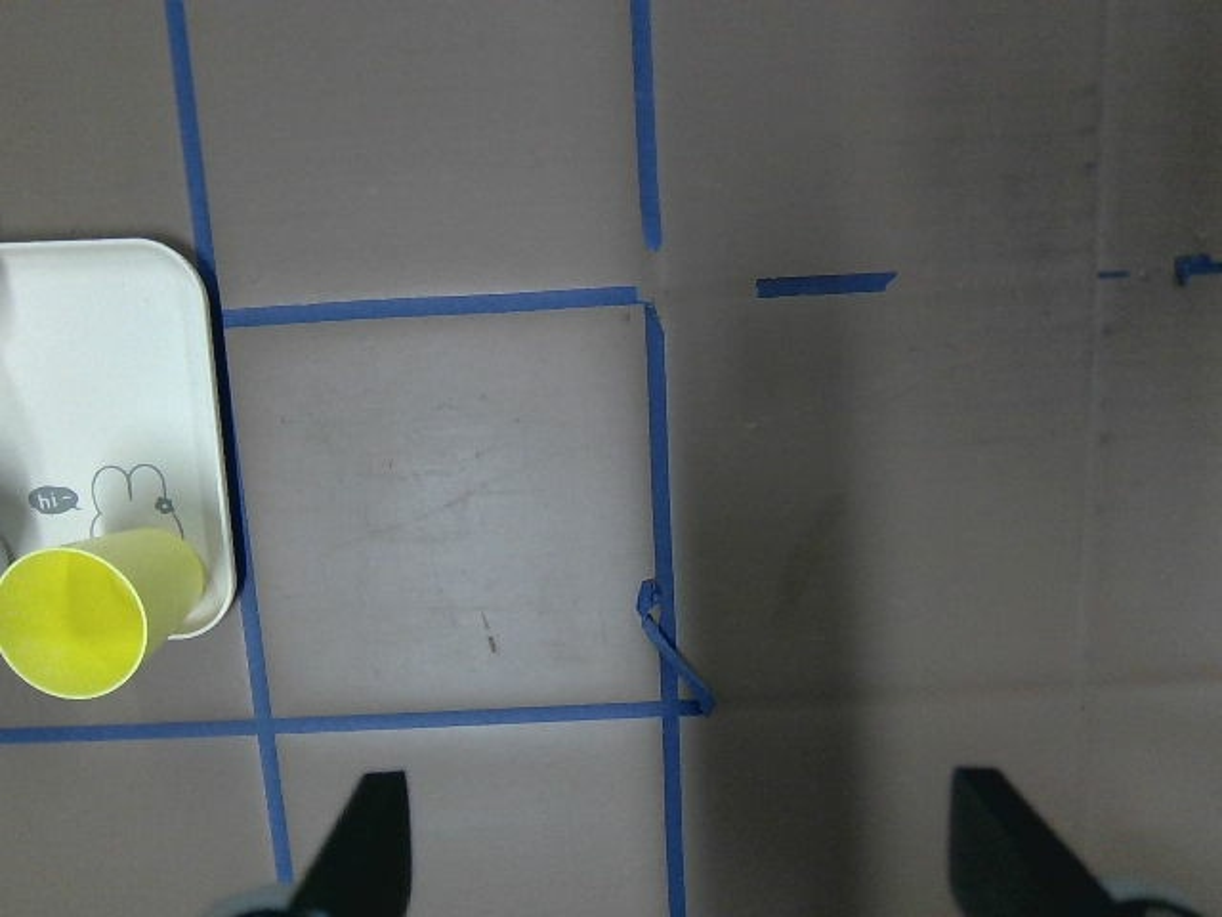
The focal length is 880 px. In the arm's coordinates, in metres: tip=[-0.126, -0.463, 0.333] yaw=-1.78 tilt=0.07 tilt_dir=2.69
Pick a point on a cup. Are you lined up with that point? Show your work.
Cup: at (90, 606)
Spot straight below the gripper: (648, 459)
Gap right in the image ≈ -0.305 m
Gap up in the image ≈ -0.074 m
Image right, in the arm's axes = (cos(yaw), sin(yaw)) = (cos(-1.78), sin(-1.78)) = (-0.208, -0.978)
Image up, in the arm's axes = (-sin(yaw), cos(yaw)) = (0.978, -0.208)
Move = gap right × image right + gap up × image up = -0.305 × (-0.208, -0.978) + (-0.074) × (0.978, -0.208) = (-0.009, 0.314) m
New position = tip + move = (-0.126, -0.463) + (-0.009, 0.314) = (-0.135, -0.149) m
Distance to move = √((-0.009)² + 0.314²) = 0.314 m
Lined up (within 0.02 m)? 0.314 ≥ 0.02, so no
